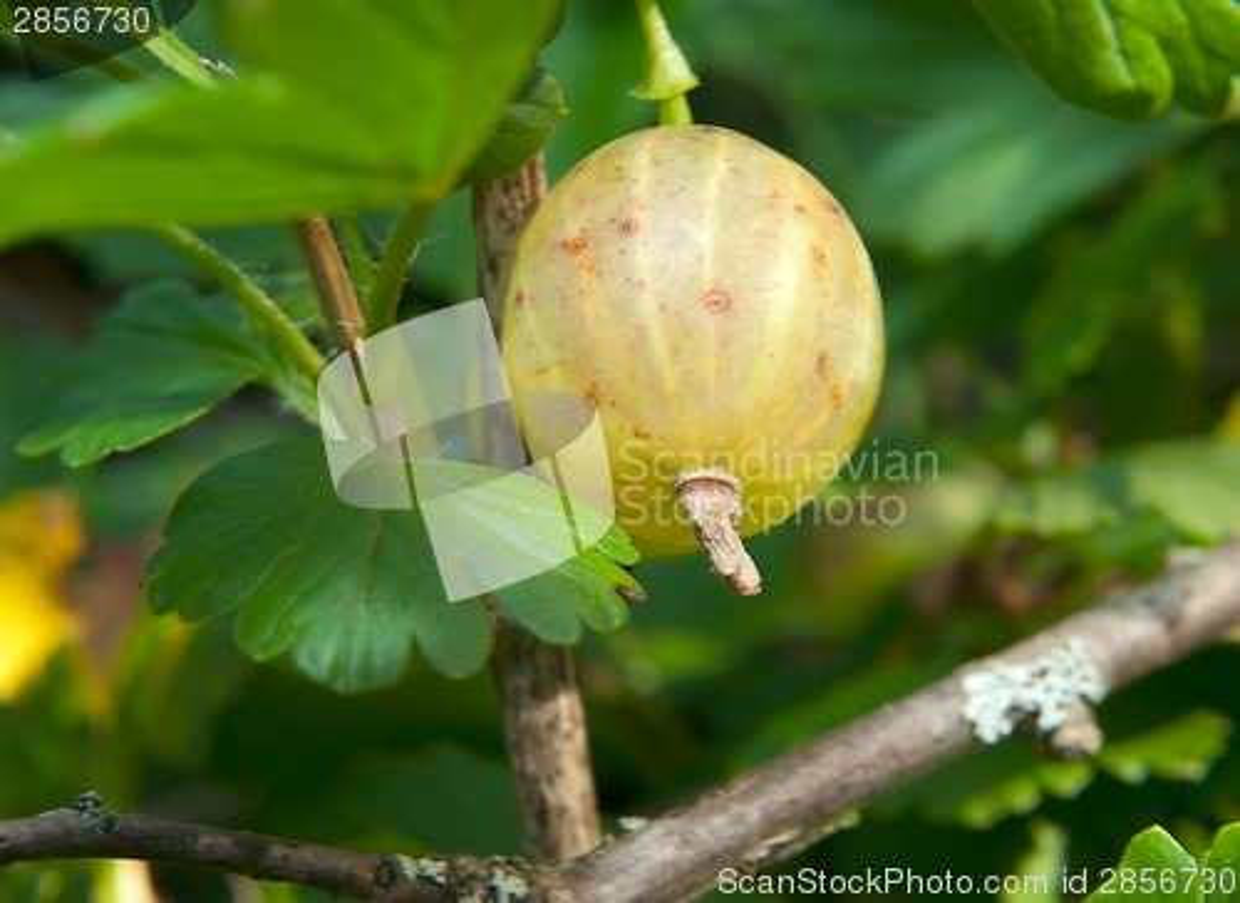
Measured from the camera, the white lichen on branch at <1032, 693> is fourteen centimetres away.
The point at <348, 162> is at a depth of ten centimetres.
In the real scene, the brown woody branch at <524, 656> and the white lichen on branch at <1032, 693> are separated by three centimetres, point to point.
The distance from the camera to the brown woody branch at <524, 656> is fourteen centimetres.
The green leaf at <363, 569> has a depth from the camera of thirteen centimetres.
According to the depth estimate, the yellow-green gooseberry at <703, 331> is twelve centimetres from the camera.
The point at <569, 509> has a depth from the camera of twelve centimetres.
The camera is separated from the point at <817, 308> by twelve centimetres.
